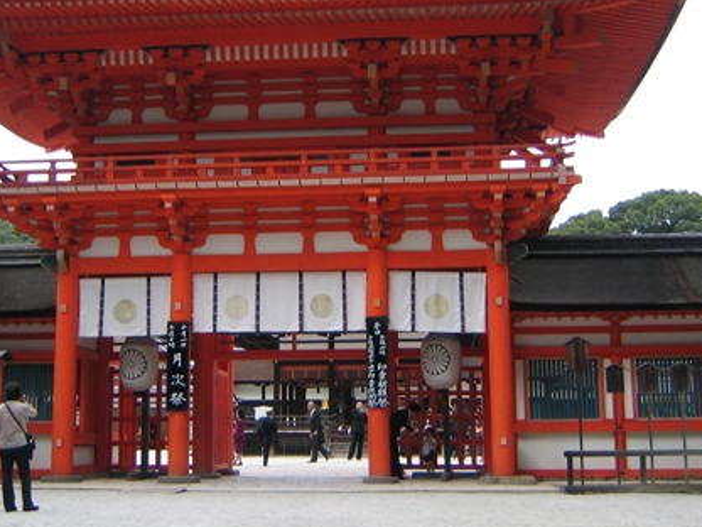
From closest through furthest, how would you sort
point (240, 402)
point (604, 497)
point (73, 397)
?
1. point (604, 497)
2. point (73, 397)
3. point (240, 402)

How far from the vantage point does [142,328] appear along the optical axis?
18671 mm

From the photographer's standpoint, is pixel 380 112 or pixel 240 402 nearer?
pixel 380 112

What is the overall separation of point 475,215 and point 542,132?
171 inches

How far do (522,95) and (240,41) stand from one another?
4869mm

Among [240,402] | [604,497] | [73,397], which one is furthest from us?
[240,402]

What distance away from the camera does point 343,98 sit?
19292mm

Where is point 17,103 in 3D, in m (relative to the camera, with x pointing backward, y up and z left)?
(-20.89, 2.94, 6.14)

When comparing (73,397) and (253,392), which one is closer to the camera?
(73,397)

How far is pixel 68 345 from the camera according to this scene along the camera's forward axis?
60.5 ft

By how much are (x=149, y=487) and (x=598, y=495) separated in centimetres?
659

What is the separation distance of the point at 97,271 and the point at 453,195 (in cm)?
596

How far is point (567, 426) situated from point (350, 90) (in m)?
6.57

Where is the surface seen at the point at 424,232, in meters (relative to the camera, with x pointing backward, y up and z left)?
(-18.47, 0.50, -1.18)

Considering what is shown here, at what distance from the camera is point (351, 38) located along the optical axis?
1793 cm

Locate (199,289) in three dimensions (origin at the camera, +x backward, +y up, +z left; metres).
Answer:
(-18.56, -0.42, 2.45)

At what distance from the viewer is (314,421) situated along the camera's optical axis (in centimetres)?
3171

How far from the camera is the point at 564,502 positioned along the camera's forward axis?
14.8m

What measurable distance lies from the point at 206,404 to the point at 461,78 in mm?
7221

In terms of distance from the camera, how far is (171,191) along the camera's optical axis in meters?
17.6

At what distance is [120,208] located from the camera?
18345 mm

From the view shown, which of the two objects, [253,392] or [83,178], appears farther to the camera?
[253,392]

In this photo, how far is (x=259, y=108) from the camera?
1931 cm
